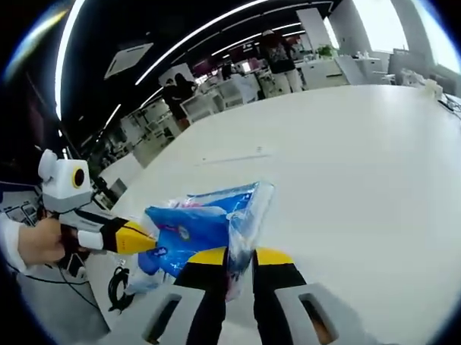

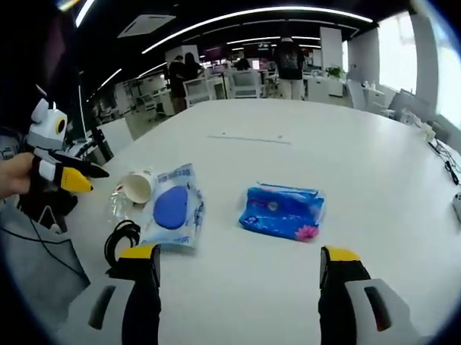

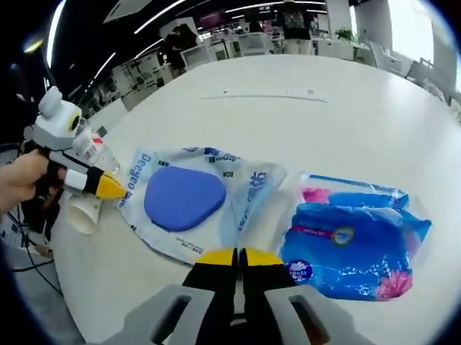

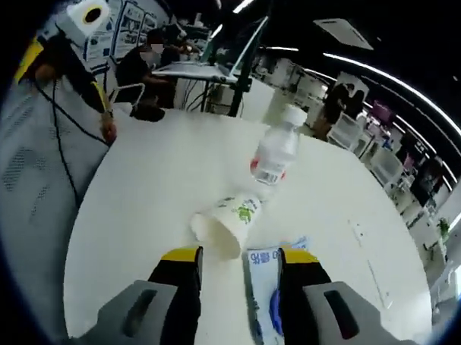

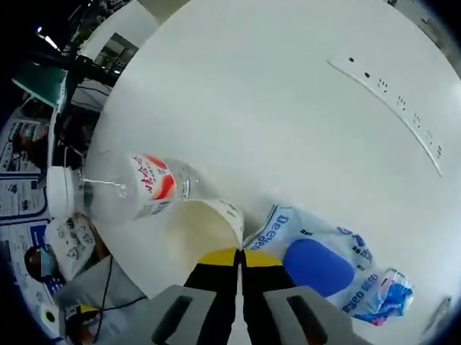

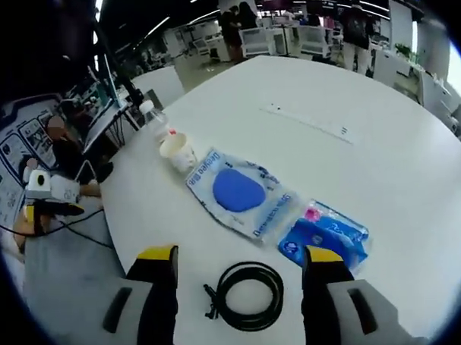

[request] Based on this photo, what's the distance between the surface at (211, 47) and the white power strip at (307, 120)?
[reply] 456.7 cm
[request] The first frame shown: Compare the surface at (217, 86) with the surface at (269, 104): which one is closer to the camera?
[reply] the surface at (269, 104)
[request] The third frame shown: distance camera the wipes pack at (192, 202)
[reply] 15.0 cm
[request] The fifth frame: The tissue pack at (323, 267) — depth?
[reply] 14.5 cm
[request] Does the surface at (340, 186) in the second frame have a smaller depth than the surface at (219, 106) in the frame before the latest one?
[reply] nope
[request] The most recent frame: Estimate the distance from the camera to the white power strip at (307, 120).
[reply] 37.5 cm
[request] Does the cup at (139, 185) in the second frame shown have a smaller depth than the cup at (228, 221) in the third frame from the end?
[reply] nope
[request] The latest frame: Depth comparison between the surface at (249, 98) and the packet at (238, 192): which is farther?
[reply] the surface at (249, 98)
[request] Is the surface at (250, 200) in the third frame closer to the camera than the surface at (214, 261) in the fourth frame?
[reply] yep
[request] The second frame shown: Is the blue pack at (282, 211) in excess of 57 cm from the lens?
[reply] nope
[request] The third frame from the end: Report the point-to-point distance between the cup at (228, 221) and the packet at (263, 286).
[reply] 10.2 cm
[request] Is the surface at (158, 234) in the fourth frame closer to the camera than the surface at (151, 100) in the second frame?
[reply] yep
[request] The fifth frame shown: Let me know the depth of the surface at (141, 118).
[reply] 25.4 cm
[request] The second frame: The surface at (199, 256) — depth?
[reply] 21.9 cm
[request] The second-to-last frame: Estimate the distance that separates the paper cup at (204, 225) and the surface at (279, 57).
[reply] 23.5 cm
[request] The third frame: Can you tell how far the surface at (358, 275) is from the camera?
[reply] 7.0 cm
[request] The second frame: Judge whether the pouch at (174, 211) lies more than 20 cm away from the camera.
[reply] yep
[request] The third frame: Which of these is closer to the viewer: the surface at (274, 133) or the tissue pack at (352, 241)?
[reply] the tissue pack at (352, 241)
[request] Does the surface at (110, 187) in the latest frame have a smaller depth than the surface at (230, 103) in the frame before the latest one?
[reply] nope
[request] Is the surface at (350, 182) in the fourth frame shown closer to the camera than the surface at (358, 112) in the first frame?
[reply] nope
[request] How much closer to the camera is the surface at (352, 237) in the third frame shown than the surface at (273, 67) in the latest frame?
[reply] 59.3 cm
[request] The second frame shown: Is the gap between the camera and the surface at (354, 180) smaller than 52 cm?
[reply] yep
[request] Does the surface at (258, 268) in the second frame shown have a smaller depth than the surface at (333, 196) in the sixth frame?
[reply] yep
